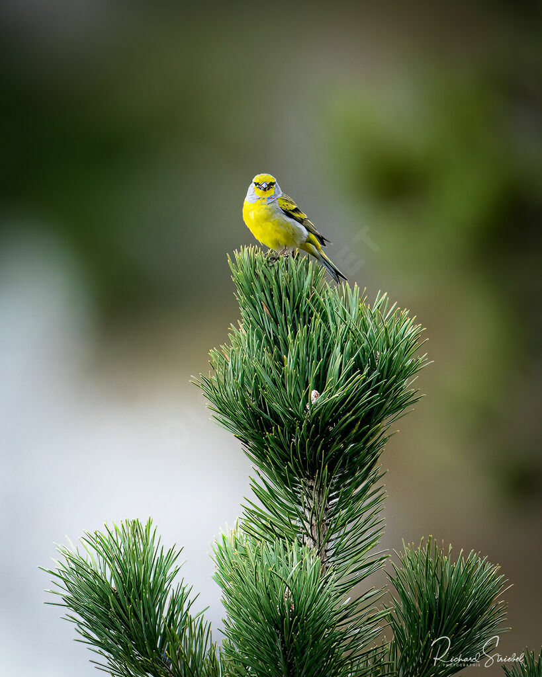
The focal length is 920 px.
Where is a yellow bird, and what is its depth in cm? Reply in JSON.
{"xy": [282, 223], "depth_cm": 72.2}
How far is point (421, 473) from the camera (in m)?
1.030
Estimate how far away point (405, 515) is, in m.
1.014
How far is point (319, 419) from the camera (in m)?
0.510
